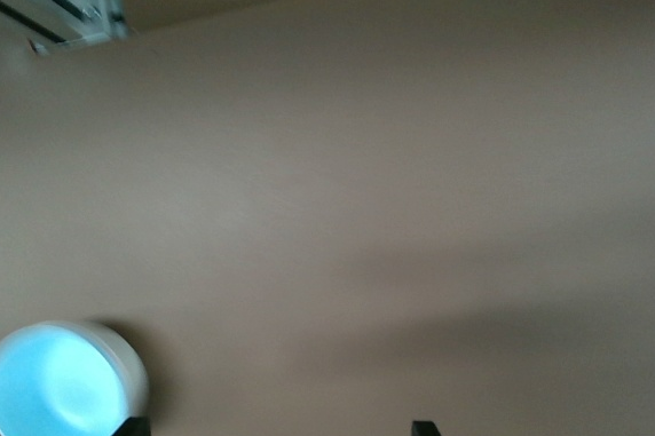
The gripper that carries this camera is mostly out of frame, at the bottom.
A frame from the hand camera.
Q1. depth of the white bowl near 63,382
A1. The white bowl near 63,382 sits about 40.2 cm away.

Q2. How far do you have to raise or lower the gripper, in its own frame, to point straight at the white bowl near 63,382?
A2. You'd move 7.3 cm down.

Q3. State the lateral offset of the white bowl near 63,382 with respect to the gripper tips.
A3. It's 21.6 cm to the left.

